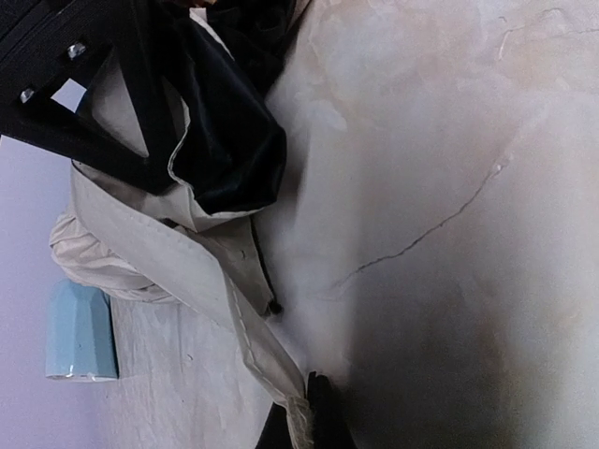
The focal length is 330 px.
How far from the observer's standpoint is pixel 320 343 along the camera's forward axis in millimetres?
98

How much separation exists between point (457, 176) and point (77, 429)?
698 millimetres

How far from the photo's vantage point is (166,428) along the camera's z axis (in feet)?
0.63

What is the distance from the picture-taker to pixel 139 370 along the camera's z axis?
0.764ft

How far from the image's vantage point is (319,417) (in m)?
0.07

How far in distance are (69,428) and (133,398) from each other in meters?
0.38

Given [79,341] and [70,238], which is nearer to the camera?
[70,238]

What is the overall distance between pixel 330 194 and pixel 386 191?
20 mm

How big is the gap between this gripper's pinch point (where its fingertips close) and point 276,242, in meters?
0.05

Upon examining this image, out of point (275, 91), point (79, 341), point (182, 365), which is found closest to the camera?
point (275, 91)

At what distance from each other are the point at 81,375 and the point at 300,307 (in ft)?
0.93

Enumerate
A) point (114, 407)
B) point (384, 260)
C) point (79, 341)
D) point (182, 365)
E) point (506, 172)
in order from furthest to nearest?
point (114, 407) > point (79, 341) > point (182, 365) > point (384, 260) > point (506, 172)

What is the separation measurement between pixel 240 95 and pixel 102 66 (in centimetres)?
5.7

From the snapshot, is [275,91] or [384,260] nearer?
[384,260]

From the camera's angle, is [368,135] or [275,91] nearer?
[368,135]

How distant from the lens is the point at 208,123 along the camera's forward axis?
95mm

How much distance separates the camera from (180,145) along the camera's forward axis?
0.10m

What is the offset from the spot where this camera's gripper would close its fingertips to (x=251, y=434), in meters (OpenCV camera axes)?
(-0.022, 0.038, 0.026)

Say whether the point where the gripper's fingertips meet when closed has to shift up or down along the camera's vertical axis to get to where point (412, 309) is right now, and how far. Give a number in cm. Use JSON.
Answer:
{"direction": "up", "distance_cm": 3.0}

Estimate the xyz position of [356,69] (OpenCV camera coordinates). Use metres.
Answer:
(0.018, -0.049, 0.095)

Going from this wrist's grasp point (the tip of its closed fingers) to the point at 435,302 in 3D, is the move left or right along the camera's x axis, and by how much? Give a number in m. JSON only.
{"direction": "right", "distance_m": 0.031}

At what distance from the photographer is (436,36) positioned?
0.07 m

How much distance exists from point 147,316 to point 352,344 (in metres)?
0.18

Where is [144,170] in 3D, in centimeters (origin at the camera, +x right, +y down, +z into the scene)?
(-5.0, -1.8, 9.8)

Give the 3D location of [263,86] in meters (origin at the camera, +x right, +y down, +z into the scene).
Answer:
(-0.015, -0.057, 0.128)

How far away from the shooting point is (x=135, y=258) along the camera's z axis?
10.0cm

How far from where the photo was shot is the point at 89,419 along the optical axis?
1.484 feet
